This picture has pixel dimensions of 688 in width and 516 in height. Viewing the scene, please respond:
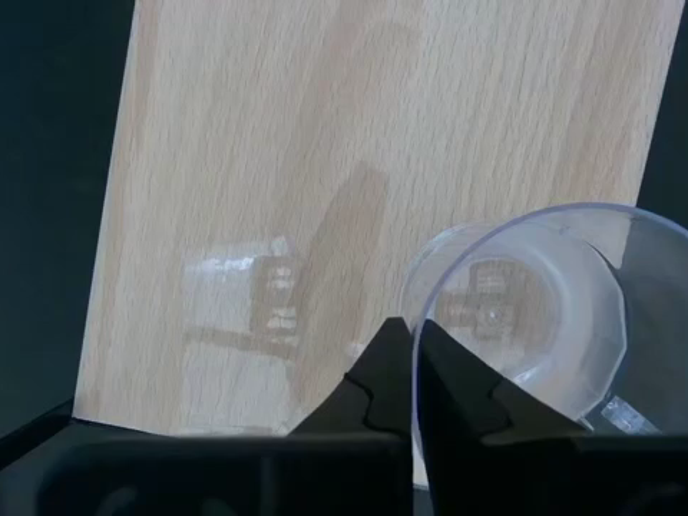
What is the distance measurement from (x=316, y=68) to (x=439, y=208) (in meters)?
0.07

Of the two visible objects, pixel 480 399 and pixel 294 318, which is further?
pixel 294 318

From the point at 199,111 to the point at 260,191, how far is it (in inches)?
1.44

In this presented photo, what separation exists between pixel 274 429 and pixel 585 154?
0.510 feet

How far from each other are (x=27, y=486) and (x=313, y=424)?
0.815 ft

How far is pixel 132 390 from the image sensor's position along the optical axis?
0.18 meters

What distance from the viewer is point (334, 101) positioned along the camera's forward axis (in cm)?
16.9

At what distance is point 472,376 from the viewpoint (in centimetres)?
7.4

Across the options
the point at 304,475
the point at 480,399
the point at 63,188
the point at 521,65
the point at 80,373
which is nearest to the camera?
the point at 304,475

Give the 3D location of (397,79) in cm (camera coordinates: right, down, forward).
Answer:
(2.0, -6.4, 16.7)

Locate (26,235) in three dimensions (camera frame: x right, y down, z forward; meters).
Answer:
(-0.150, -0.011, 0.226)

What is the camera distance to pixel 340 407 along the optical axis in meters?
0.07

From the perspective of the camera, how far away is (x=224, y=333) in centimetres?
17.9

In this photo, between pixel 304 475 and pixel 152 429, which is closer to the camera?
pixel 304 475

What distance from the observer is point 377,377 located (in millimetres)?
74

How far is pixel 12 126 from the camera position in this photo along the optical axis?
222 millimetres

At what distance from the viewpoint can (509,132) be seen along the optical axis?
165mm

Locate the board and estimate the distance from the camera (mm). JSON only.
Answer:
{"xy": [337, 144], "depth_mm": 170}

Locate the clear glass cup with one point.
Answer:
[578,316]
